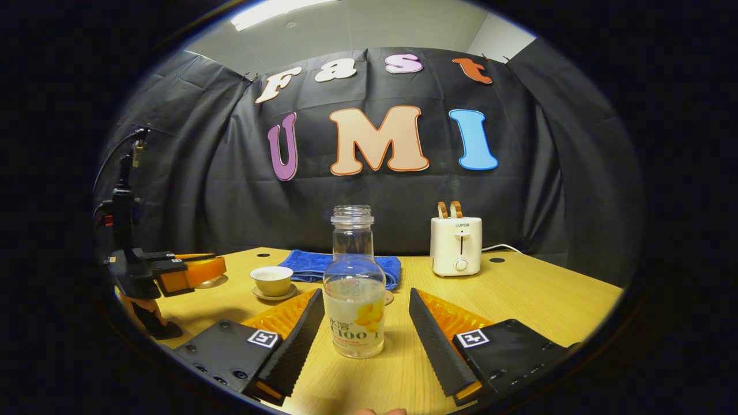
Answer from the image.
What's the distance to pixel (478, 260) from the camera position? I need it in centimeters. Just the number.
39.3
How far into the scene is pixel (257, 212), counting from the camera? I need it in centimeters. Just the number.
80.1
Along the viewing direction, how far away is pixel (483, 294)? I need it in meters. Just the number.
0.280
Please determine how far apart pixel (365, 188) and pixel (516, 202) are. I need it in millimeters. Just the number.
606
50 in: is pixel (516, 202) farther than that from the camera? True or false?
false
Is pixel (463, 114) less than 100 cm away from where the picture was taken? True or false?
true
